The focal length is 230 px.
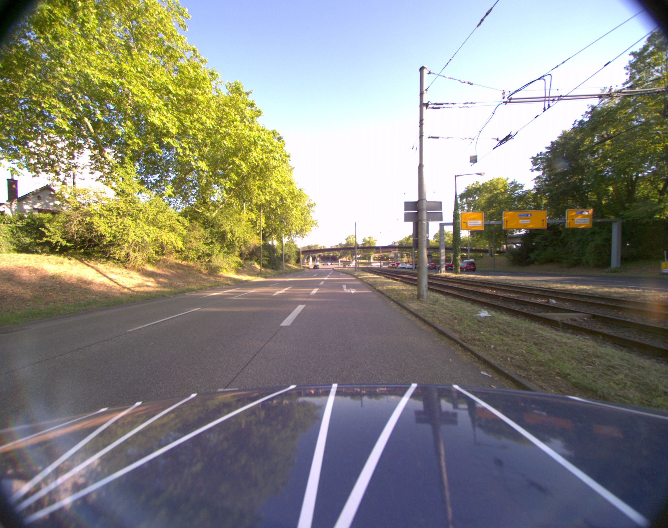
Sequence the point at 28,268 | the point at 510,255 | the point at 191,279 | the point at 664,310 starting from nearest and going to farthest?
the point at 664,310 < the point at 28,268 < the point at 191,279 < the point at 510,255

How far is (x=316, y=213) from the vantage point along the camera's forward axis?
71.2m

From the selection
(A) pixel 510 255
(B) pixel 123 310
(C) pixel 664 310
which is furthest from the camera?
(A) pixel 510 255

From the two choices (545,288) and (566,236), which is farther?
(566,236)

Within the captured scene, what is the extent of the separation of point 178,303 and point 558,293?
1800cm

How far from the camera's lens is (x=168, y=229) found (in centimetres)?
1654

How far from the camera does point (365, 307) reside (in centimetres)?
877

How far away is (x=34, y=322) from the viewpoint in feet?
23.7

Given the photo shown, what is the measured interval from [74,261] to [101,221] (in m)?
3.36

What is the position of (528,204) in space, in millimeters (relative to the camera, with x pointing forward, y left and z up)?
(38024, -31353, 10076)

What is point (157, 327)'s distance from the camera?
681cm

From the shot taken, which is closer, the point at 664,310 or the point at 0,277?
the point at 664,310

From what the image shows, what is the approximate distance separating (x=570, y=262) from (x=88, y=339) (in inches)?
1787

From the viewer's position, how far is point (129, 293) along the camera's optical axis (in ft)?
41.4

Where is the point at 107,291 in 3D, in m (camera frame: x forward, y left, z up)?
(12.23, 11.88, -1.28)

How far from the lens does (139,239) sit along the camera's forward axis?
13.8 m

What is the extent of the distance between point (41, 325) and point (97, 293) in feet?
17.9

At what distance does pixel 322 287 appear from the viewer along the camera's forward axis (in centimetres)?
1644

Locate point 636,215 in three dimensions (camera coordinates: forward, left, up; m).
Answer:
(23.08, -29.60, 4.97)

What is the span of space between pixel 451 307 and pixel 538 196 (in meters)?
48.4

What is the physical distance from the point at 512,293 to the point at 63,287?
21339mm

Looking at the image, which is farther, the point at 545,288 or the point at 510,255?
the point at 510,255

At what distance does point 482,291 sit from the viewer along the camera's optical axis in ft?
40.9
